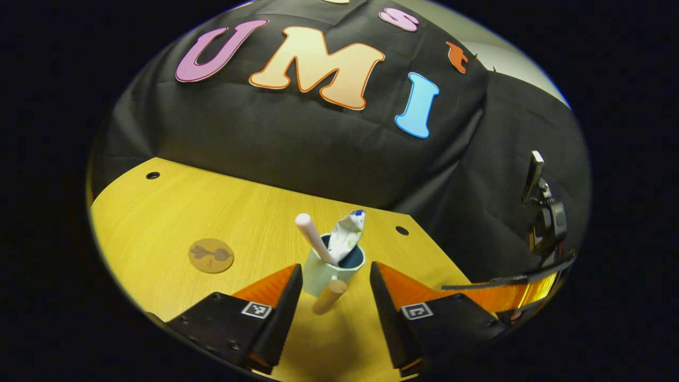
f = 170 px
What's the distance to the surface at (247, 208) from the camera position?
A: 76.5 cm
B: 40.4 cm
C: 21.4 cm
B

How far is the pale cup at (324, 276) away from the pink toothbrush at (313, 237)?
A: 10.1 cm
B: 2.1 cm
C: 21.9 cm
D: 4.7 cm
A

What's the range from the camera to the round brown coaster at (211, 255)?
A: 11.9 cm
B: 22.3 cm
B

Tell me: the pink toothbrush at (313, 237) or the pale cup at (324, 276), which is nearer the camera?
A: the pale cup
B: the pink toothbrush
B

